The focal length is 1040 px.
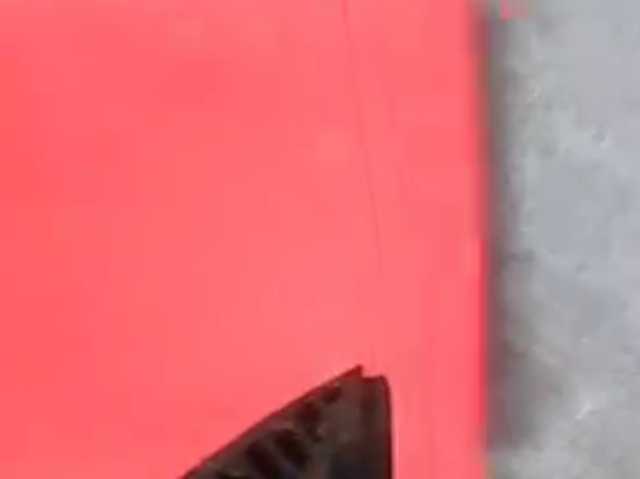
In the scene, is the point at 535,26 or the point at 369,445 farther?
the point at 535,26

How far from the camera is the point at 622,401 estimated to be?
22.4 centimetres

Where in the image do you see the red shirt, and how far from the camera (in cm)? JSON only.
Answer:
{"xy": [74, 233], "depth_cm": 22.9}

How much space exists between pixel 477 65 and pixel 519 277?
46 mm

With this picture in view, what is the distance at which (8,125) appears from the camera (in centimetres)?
22.2

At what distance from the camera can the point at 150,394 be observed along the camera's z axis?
0.789 feet

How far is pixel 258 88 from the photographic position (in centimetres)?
21.1

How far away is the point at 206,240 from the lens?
0.737ft

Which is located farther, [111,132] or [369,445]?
[111,132]

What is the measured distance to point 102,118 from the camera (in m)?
0.218

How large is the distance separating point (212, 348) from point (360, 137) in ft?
0.194

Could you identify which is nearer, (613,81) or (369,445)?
(369,445)

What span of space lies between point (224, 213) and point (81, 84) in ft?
0.123

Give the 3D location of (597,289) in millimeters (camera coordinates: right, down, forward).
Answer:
(58, 10, 216)

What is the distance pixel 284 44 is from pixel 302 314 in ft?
0.190

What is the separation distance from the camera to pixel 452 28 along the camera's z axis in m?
0.201

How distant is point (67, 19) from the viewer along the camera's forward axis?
0.212 meters

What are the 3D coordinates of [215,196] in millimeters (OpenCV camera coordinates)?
(-21, -9, 221)
